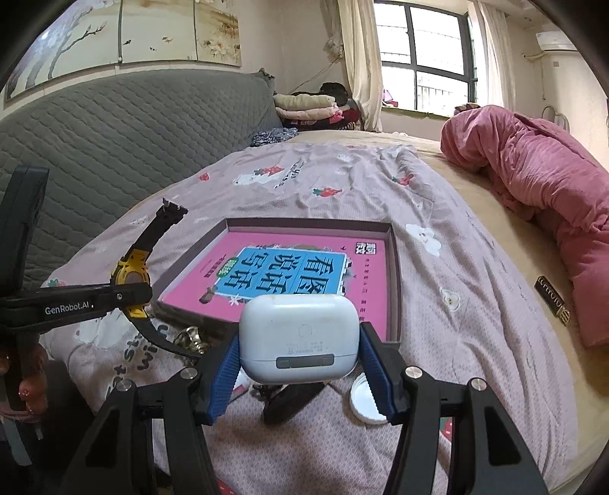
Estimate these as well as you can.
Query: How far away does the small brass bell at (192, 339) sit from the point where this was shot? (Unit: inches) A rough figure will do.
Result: around 8 in
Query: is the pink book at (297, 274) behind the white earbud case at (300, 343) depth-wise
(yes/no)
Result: yes
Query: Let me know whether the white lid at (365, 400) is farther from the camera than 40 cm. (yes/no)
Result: no
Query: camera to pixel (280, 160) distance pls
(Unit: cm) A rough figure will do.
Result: around 80 cm
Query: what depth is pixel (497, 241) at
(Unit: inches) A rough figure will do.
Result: around 14 in
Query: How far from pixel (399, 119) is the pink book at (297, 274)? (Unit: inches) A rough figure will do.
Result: around 112 in
